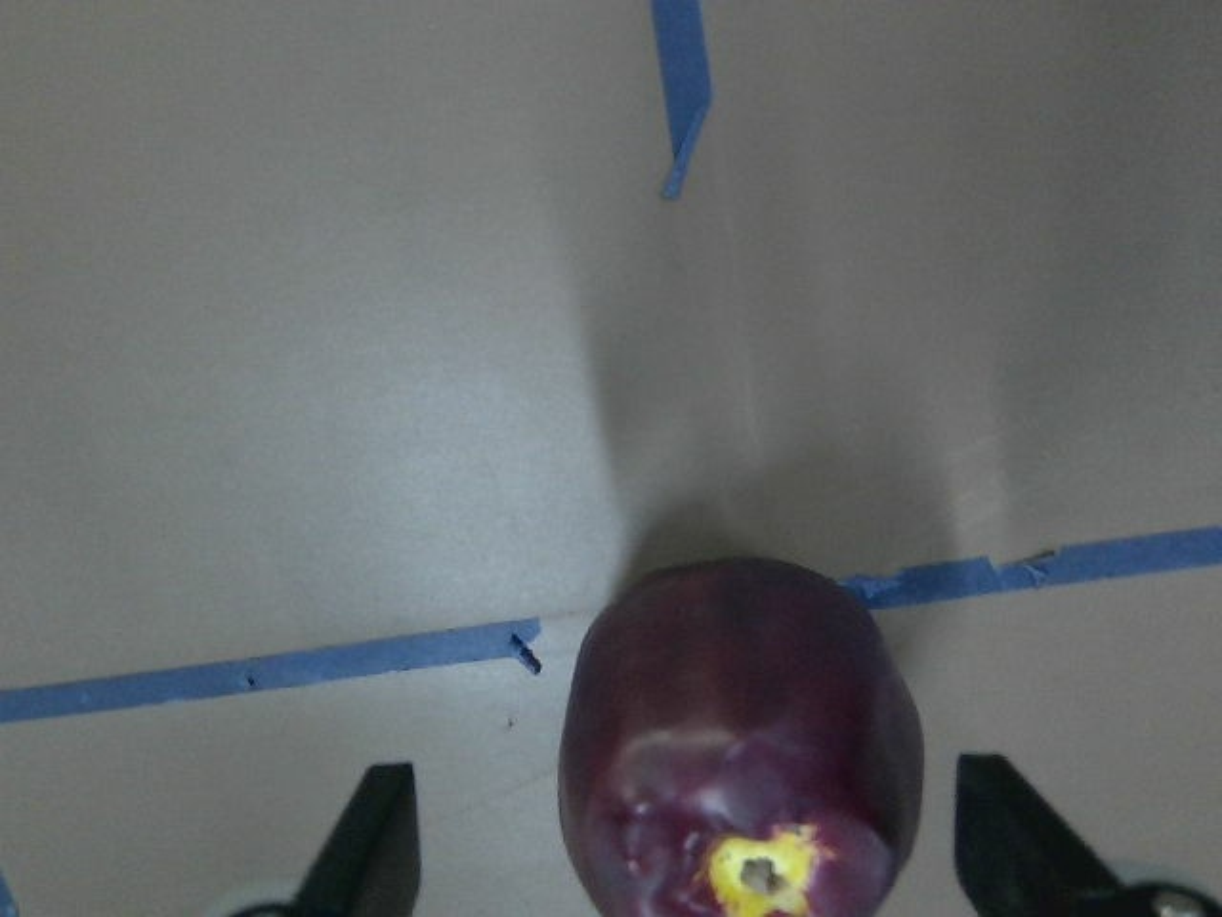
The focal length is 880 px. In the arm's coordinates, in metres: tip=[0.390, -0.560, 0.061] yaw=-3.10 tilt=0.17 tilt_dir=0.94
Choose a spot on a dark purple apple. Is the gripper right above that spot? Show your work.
Dark purple apple: pixel (739, 746)
Where the gripper would land: (682, 784)
Offset right in the image ~ 0.010 m
Offset up in the image ~ 0.013 m
Image right, in the arm's axes = (cos(yaw), sin(yaw)) = (cos(-3.10), sin(-3.10)) = (-0.999, -0.042)
Image up, in the arm's axes = (-sin(yaw), cos(yaw)) = (0.042, -0.999)
Move = offset right * image right + offset up * image up = 0.010 * (-0.999, -0.042) + 0.013 * (0.042, -0.999) = (-0.009, -0.013) m
Target = tip + move = (0.390, -0.560) + (-0.009, -0.013) = (0.381, -0.573) m
Distance to move = sqrt((-0.009)**2 + (-0.013)**2) = 0.016 m
Lined up (within 0.02 m)? 0.016 < 0.02, so yes
